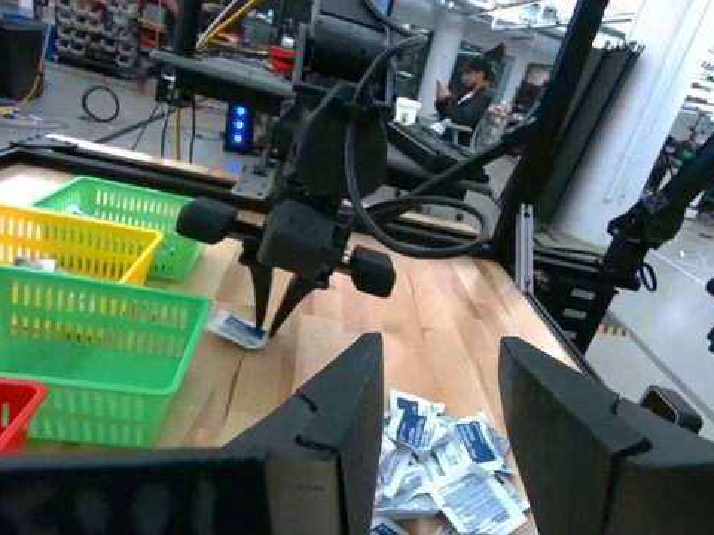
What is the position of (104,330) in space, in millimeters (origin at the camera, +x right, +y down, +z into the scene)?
(-223, 56, 449)

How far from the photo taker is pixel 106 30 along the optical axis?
14.056 feet

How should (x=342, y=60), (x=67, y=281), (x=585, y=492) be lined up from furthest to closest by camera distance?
(x=67, y=281), (x=342, y=60), (x=585, y=492)

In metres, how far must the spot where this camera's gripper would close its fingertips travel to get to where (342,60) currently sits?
0.29

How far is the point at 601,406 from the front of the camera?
2.72 inches

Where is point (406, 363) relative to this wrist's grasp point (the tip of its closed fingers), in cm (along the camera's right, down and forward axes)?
(3.6, 8.8, 43.4)

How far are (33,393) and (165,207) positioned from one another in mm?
411

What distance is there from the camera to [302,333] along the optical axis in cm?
55.7

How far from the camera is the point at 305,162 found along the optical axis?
32.0 cm

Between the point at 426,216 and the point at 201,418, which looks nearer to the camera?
the point at 201,418

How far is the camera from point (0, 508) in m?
0.04

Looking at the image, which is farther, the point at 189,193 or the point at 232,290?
the point at 189,193

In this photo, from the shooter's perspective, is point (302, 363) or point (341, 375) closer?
point (341, 375)

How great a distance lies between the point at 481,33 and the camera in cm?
391.0

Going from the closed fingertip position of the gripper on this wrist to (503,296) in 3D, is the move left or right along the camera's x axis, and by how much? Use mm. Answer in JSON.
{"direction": "right", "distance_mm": 215}

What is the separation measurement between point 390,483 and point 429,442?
47 mm

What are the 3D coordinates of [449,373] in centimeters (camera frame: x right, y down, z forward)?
(10.5, 12.0, 53.4)

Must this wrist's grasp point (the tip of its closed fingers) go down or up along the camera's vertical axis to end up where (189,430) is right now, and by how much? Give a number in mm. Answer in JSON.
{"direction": "down", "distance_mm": 109}

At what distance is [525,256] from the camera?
0.83 m

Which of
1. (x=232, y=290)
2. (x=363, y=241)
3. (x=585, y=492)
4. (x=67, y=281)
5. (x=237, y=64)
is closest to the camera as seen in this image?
(x=585, y=492)

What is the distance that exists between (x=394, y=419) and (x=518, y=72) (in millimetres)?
4219

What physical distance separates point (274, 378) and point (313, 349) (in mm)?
66

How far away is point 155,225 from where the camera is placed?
69.2 centimetres

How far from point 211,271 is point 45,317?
22.9 cm

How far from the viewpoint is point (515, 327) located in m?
0.67

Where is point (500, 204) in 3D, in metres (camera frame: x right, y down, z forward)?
(0.278, -0.122, 0.911)

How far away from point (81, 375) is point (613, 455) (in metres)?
0.46
